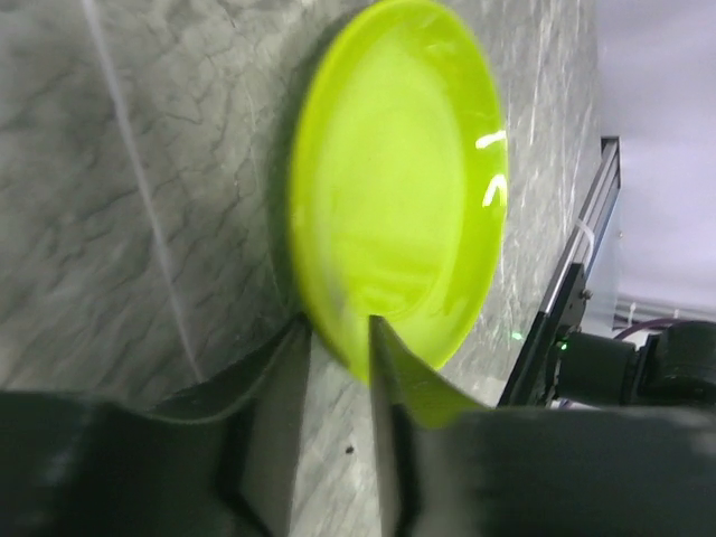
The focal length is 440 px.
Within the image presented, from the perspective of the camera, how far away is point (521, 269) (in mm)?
326

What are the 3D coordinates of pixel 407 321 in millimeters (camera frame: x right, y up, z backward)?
(23, -23, -197)

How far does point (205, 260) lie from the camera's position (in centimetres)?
12.3

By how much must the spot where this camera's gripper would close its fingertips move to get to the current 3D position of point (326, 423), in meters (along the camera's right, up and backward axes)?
(-0.006, -0.043, -0.025)

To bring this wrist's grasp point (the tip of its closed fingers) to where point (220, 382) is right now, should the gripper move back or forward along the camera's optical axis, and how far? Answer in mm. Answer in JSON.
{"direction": "back", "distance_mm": 63}

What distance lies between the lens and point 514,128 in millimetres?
281

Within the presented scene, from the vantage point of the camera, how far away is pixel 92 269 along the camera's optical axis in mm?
101

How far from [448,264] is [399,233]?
0.145 feet

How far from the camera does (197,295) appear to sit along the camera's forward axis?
0.403 ft

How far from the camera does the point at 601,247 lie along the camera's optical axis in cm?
51.3

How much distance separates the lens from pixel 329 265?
0.154 m

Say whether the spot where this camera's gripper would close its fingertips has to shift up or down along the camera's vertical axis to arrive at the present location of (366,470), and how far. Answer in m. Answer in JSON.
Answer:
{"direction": "down", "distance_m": 0.074}

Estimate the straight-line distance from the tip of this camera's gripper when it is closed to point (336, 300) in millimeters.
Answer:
11

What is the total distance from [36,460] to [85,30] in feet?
0.318

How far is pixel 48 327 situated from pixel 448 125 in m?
0.170

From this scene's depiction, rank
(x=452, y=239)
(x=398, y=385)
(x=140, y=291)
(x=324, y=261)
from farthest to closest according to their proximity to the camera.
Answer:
(x=452, y=239) > (x=324, y=261) > (x=140, y=291) > (x=398, y=385)

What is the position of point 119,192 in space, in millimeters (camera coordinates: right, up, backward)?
(-56, 19, -103)

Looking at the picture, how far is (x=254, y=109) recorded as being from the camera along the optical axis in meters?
0.129

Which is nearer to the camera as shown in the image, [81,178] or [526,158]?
[81,178]

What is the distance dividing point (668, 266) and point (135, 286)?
711 millimetres

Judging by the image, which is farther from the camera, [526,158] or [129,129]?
[526,158]

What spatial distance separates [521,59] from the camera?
0.903 ft

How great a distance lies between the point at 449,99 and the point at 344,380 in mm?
130

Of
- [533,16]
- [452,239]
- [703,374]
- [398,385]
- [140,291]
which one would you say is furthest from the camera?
[703,374]

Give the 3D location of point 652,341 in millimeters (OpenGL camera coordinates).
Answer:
(244, -58, -357)

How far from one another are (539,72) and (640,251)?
0.438 metres

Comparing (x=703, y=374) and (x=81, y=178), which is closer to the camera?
(x=81, y=178)
